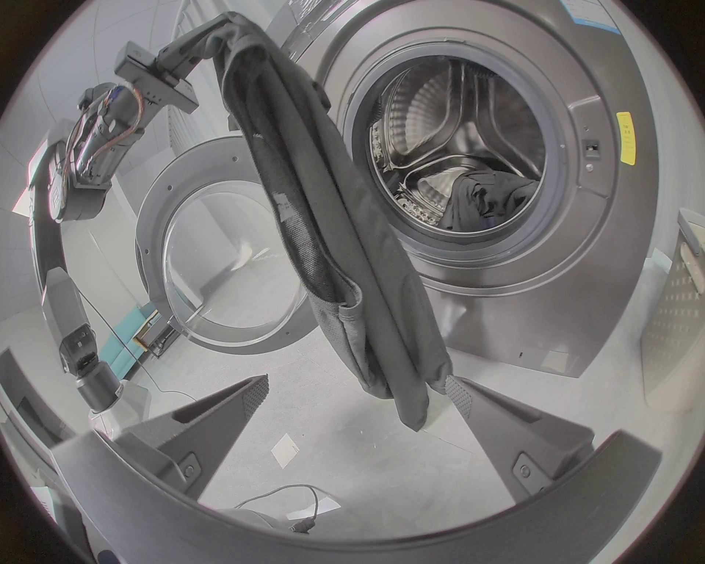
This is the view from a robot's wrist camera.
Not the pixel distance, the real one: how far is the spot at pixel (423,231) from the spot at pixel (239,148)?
about 37.7 cm
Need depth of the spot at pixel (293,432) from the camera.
about 47.2 cm
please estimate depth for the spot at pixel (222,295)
about 33.9 cm
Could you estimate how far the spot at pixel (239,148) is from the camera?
about 25.1 cm
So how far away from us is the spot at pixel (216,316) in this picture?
about 35.0 cm
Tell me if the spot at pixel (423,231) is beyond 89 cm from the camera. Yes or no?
no
